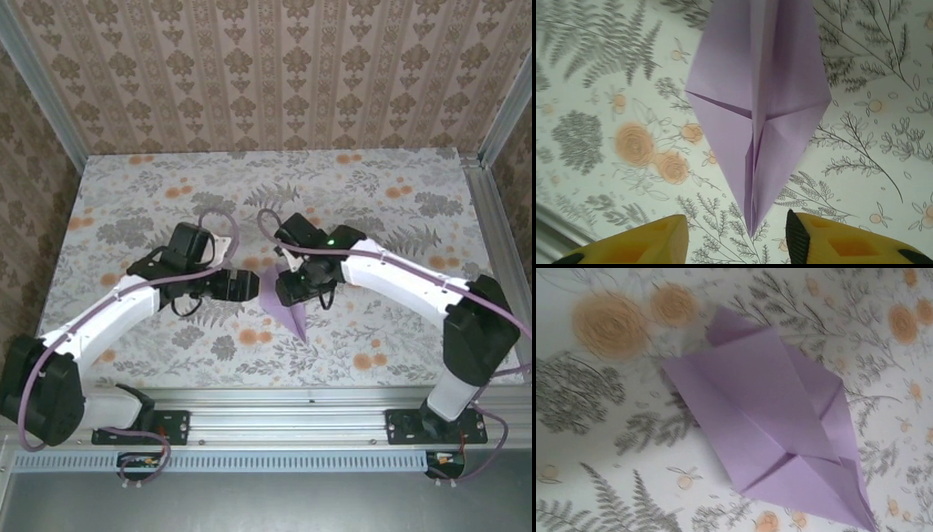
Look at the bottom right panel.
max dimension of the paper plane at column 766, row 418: 7.2 inches.
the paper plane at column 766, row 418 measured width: 4.2 inches.
